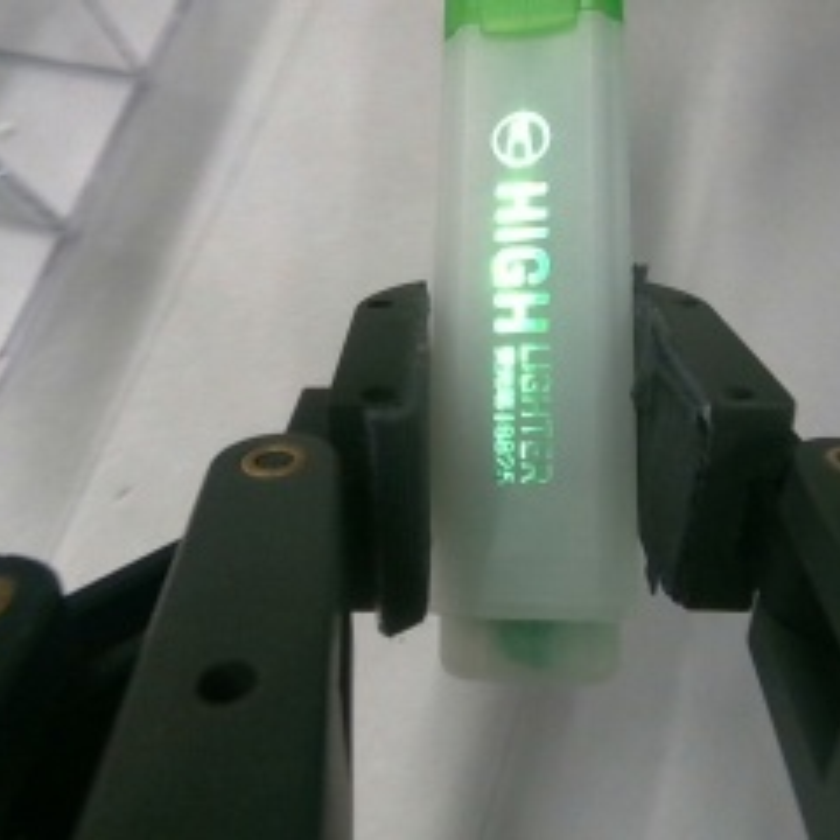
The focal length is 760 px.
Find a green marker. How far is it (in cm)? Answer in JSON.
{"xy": [537, 586], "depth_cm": 7.4}
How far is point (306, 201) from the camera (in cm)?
15.7
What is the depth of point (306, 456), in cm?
6.9
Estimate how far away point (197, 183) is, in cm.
16.2
